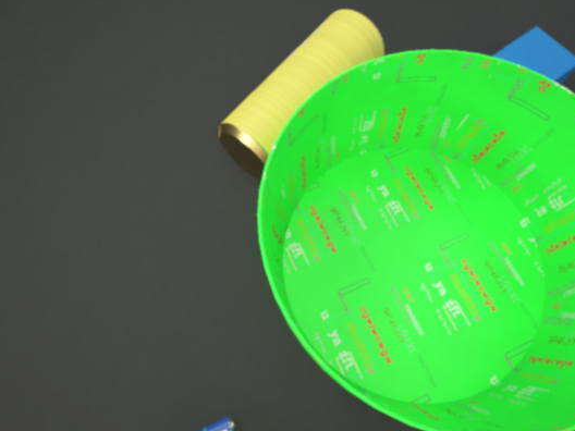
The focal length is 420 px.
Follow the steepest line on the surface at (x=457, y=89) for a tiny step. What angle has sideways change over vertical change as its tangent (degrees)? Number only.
4

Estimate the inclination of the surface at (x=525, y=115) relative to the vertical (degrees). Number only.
4

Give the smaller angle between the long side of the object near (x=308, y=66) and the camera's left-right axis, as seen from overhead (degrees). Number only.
51

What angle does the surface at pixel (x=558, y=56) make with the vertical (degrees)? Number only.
90

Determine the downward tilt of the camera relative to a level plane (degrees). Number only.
69

